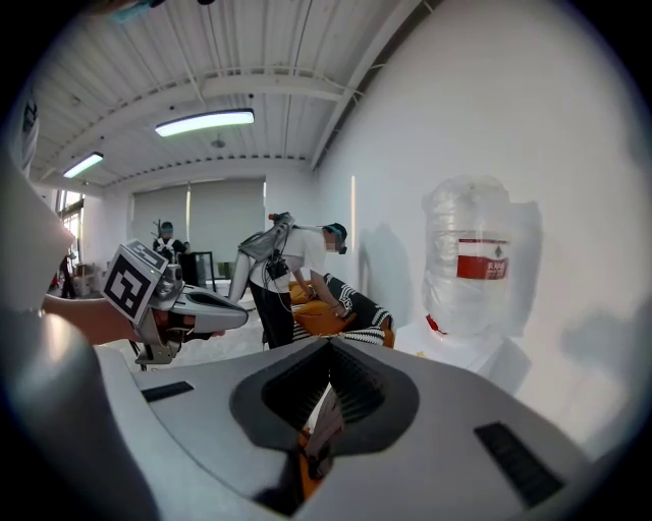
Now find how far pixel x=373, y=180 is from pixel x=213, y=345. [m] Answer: 2.366 m
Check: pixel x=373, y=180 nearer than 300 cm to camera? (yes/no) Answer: yes
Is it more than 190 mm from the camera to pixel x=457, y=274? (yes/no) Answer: yes
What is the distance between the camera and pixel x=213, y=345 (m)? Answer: 1.384 m
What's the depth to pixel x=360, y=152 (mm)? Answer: 1301 mm
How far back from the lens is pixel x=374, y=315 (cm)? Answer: 108.3 cm
